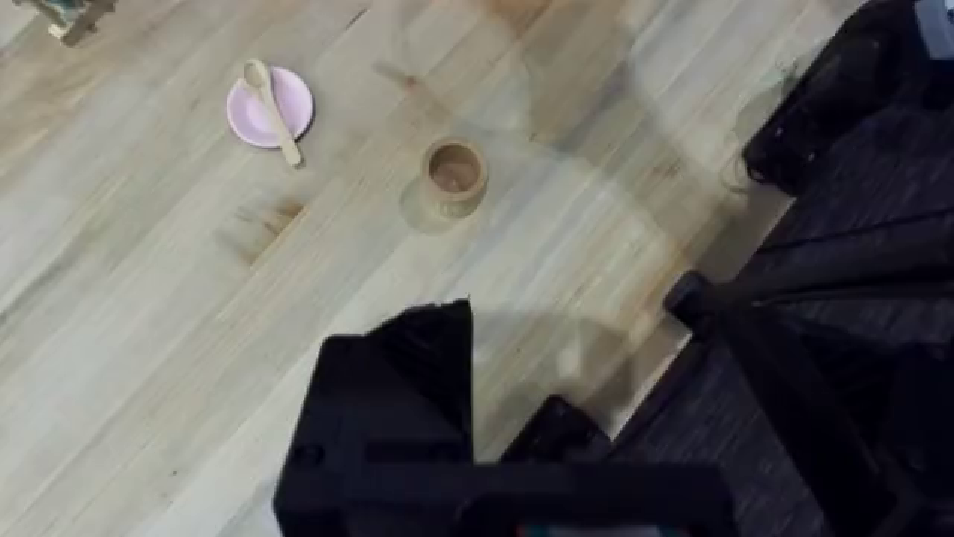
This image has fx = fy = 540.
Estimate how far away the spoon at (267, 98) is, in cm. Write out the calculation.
Real span ≈ 11.2 cm
Opposite edges: (249, 60), (300, 163)
Span in the image = √((300 − 249)² + (163 − 60)²) = 115 px
Depth = focal length × real span ÷ span in the image = 540 × 11.2 ÷ 115 = 52.6 cm
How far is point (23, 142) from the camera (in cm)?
50.1
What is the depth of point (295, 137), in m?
0.508
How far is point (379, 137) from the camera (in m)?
0.521
